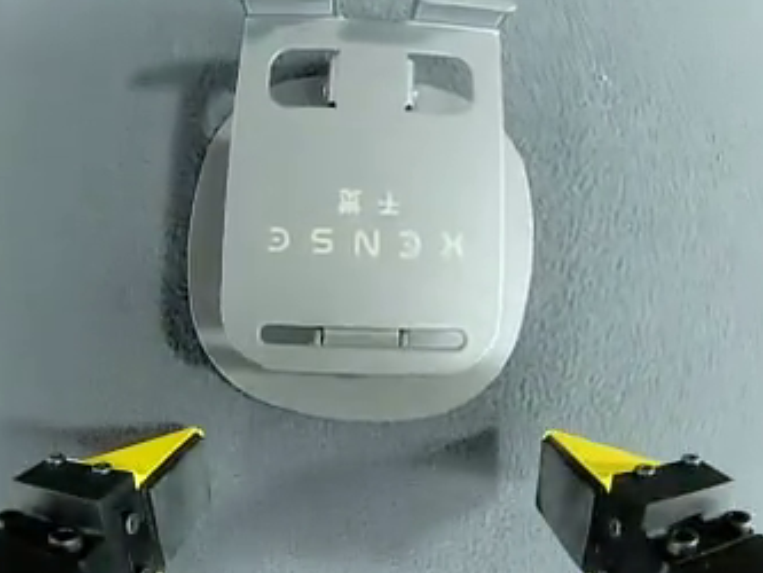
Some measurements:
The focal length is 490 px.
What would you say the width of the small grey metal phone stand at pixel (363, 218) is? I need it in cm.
8.3 centimetres
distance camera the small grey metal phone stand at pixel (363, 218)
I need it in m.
0.098 metres
